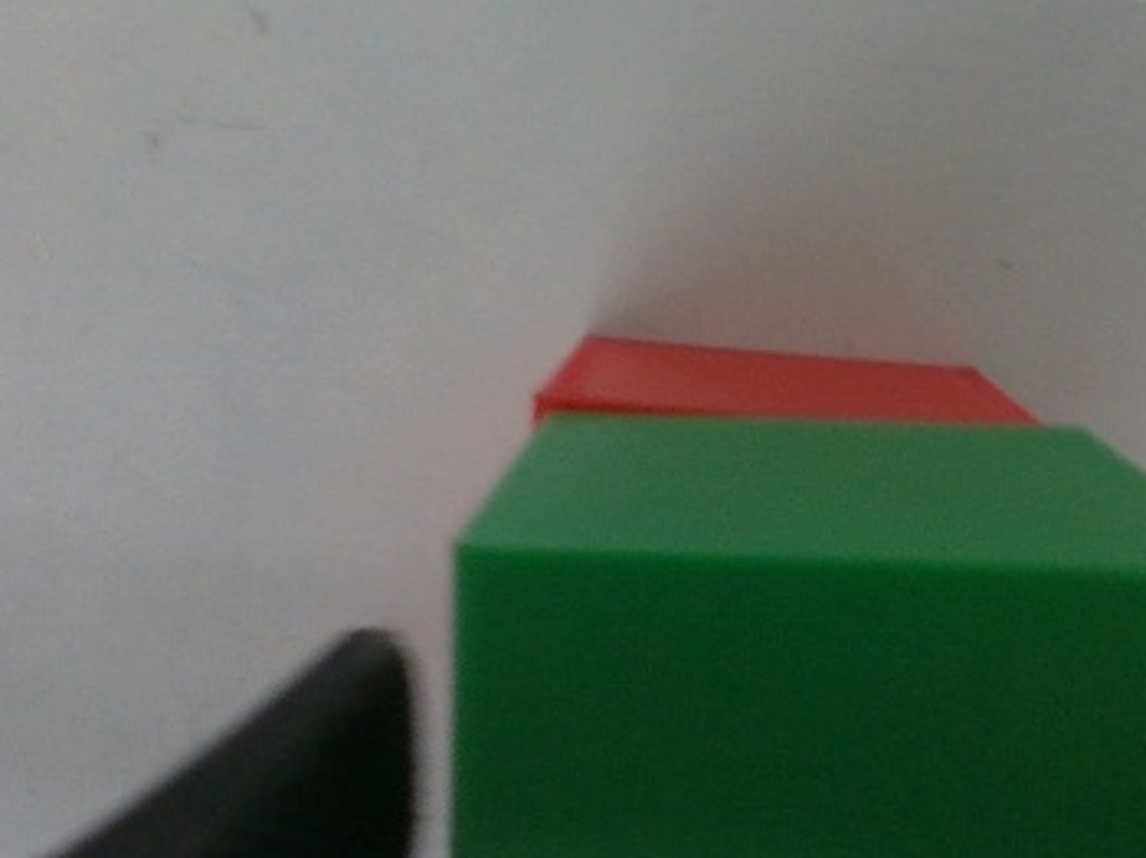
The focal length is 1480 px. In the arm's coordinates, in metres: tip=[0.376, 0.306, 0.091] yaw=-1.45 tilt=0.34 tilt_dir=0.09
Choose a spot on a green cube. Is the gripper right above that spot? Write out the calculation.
Green cube: pixel (869, 679)
Going straight down, the gripper lands at: (780, 757)
Gap right in the image ≈ 0.004 m
Gap up in the image ≈ 0.014 m
Image right, in the arm's axes = (cos(yaw), sin(yaw)) = (cos(-1.45), sin(-1.45)) = (0.121, -0.993)
Image up, in the arm's axes = (-sin(yaw), cos(yaw)) = (0.993, 0.121)
Move = gap right * image right + gap up * image up = 0.004 * (0.121, -0.993) + 0.014 * (0.993, 0.121) = (0.014, -0.002) m
Target = tip + move = (0.376, 0.306) + (0.014, -0.002) = (0.390, 0.304) m
Distance to move = sqrt(0.014^2 + (-0.002)^2) = 0.014 m
Lined up (within 0.02 m)? 0.014 < 0.02, so yes
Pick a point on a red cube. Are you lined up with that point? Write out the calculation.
Red cube: pixel (777, 381)
Going straight down, the gripper lands at: (780, 757)
Gap right in the image ≈ 0.003 m
Gap up in the image ≈ 0.029 m
Image right, in the arm's axes = (cos(yaw), sin(yaw)) = (cos(-1.45), sin(-1.45)) = (0.121, -0.993)
Image up, in the arm's axes = (-sin(yaw), cos(yaw)) = (0.993, 0.121)
Move = gap right * image right + gap up * image up = 0.003 * (0.121, -0.993) + 0.029 * (0.993, 0.121) = (0.029, 0.001) m
Target = tip + move = (0.376, 0.306) + (0.029, 0.001) = (0.405, 0.307) m
Distance to move = sqrt(0.029^2 + 0.001^2) = 0.029 m
Lined up (within 0.02 m)? 0.029 >= 0.02, so no
